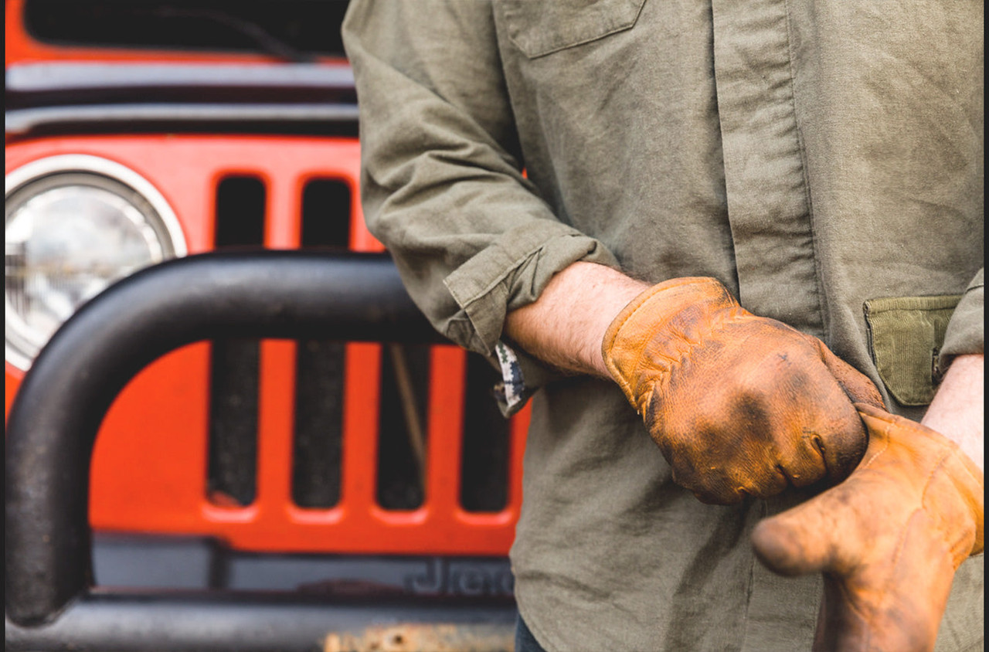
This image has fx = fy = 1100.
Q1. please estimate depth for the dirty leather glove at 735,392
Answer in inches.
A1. 25.1 inches

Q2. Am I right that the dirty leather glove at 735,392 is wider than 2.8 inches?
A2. yes

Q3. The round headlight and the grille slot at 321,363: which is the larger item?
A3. the grille slot

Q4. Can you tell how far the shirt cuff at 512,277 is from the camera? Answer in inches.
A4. 29.1 inches

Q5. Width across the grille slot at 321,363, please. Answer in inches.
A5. 1.8 inches

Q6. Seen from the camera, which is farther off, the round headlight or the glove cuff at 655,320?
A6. the round headlight

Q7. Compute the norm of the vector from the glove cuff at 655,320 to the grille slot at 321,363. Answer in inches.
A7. 20.0 inches

